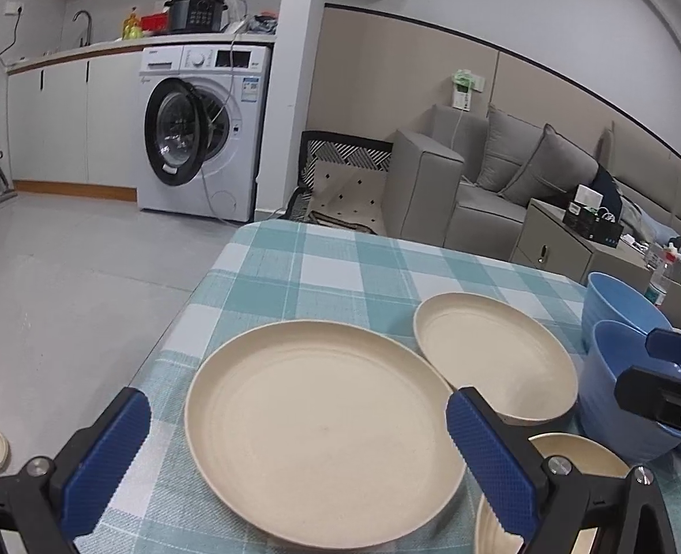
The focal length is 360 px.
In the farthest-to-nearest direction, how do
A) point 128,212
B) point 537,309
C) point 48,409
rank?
1. point 128,212
2. point 48,409
3. point 537,309

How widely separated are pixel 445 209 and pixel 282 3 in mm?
1112

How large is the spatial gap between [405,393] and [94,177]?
2.06 metres

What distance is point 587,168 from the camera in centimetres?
140.3

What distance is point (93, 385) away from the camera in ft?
2.27

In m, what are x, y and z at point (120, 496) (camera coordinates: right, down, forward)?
(-0.128, 0.133, 0.152)

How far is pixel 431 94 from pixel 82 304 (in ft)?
6.49

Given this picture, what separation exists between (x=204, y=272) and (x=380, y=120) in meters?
1.32

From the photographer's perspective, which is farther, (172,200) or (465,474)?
(172,200)

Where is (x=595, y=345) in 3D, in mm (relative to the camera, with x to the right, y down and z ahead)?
(230, 58, 252)

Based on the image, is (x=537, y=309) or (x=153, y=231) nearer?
(x=537, y=309)

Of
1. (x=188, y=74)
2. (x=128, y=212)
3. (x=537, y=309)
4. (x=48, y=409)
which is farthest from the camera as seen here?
(x=128, y=212)

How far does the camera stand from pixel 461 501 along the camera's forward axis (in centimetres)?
20.3

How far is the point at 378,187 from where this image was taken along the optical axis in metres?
2.09

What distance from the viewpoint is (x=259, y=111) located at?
1399 mm

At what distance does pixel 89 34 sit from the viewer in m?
1.53

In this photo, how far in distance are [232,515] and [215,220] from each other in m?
1.63

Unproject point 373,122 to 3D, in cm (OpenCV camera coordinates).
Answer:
(20.9, -88.7, 190.7)

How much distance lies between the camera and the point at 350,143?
76.95 inches

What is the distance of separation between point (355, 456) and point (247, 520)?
0.313 ft

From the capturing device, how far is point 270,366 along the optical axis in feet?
0.90

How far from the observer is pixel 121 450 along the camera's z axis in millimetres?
77
